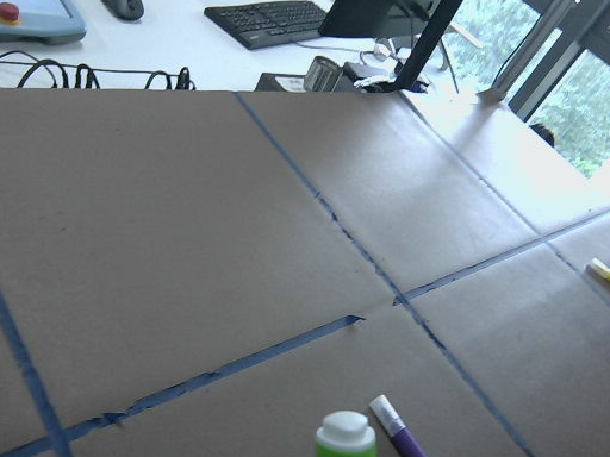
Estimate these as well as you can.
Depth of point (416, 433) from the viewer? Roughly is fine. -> Approx. 0.49 meters
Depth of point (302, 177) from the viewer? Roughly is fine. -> Approx. 0.69 meters
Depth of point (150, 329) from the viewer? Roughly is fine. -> Approx. 0.46 meters
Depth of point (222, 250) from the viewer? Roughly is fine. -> Approx. 0.55 meters
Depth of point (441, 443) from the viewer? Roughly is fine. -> Approx. 0.50 meters
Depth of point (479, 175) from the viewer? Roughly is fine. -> Approx. 0.89 meters
